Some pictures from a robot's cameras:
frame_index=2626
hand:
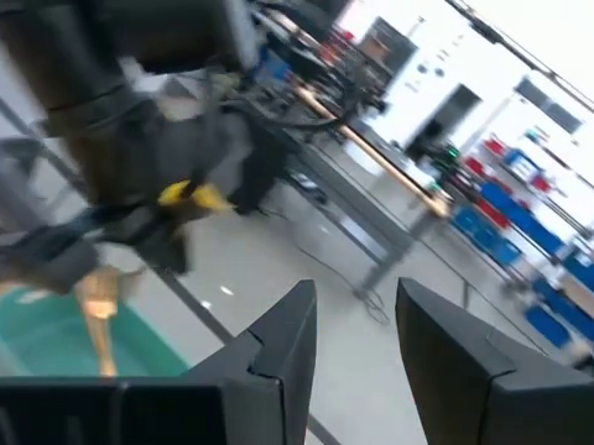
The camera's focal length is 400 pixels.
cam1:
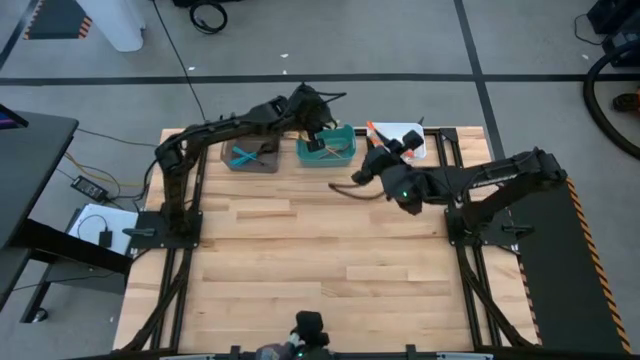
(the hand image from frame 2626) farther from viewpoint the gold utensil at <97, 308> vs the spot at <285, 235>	the spot at <285, 235>
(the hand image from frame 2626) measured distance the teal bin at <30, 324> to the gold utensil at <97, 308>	0.06 meters
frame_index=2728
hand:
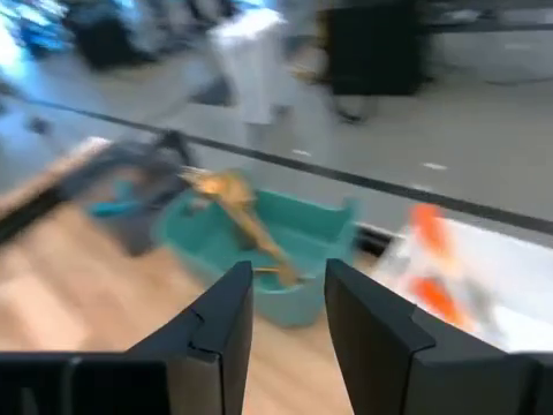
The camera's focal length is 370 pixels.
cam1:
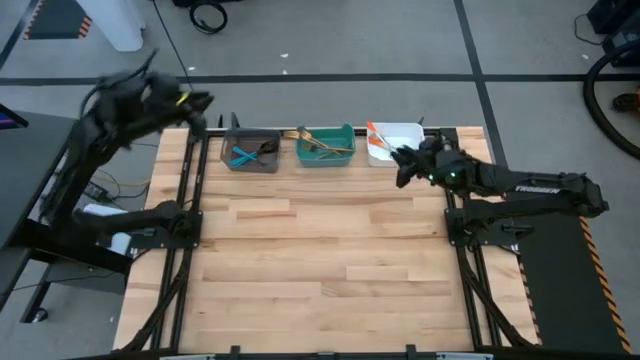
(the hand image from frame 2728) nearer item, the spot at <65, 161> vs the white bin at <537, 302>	the white bin at <537, 302>
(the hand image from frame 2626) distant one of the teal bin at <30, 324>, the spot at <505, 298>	the spot at <505, 298>
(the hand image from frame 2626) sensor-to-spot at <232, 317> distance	1.86 meters
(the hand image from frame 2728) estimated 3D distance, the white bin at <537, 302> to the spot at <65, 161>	0.83 meters
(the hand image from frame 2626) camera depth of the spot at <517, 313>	4.68 meters
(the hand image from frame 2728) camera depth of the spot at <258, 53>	2.19 meters
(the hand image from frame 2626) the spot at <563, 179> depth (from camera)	3.85 meters
